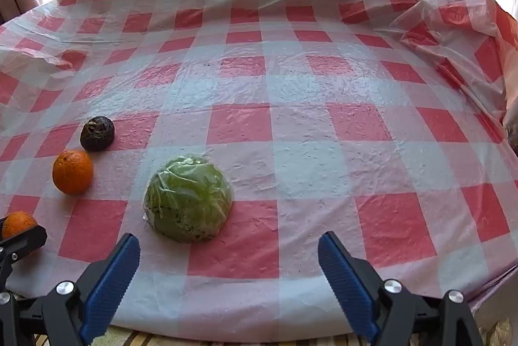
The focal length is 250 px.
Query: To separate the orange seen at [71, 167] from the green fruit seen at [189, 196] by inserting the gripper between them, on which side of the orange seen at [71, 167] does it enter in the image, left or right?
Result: right
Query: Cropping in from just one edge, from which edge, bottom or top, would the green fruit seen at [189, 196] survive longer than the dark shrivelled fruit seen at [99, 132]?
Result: top
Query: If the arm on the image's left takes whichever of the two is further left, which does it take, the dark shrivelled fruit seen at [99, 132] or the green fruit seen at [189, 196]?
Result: the dark shrivelled fruit
